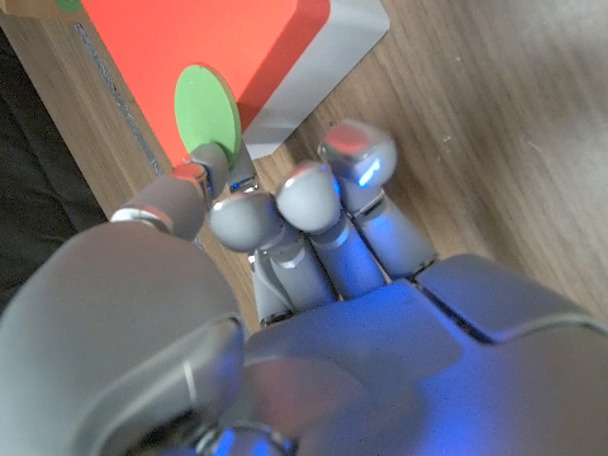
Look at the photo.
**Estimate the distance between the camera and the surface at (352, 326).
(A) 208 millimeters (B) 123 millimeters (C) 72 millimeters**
(C) 72 millimeters

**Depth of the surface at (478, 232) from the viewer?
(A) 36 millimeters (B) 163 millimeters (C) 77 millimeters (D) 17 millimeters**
(B) 163 millimeters

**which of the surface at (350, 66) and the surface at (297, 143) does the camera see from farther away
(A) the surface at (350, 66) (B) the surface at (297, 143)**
(B) the surface at (297, 143)

